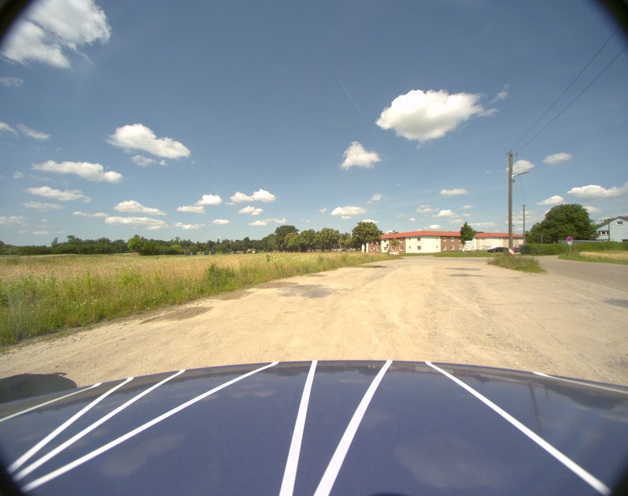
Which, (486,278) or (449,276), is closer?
(486,278)

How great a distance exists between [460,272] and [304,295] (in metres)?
11.1

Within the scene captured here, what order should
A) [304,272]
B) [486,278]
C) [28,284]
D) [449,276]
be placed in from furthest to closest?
1. [304,272]
2. [449,276]
3. [486,278]
4. [28,284]

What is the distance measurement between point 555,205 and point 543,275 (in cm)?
9747

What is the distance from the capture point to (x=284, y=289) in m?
10.1

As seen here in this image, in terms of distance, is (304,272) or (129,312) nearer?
(129,312)

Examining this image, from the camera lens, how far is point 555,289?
810cm

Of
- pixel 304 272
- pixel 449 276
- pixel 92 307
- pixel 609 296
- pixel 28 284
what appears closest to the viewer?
pixel 92 307

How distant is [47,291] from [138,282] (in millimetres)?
2209

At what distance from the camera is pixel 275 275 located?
1256cm

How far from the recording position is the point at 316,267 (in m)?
16.6

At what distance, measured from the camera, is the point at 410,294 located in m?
7.97

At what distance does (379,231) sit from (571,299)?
191 feet

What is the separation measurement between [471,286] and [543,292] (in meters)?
2.09

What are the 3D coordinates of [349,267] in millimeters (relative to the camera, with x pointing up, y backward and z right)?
(-1617, -20458, 3141)

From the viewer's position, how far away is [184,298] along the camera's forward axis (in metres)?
7.39

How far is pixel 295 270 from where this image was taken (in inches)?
577

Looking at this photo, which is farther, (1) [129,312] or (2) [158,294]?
(2) [158,294]

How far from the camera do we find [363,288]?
9.59 metres

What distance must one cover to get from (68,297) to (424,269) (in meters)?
18.6

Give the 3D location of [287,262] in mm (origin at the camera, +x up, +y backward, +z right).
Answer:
(-887, -16752, -2132)

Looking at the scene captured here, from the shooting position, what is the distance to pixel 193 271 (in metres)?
9.78

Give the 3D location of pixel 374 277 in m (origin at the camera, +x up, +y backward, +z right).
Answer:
(-1.59, -13.04, 3.49)
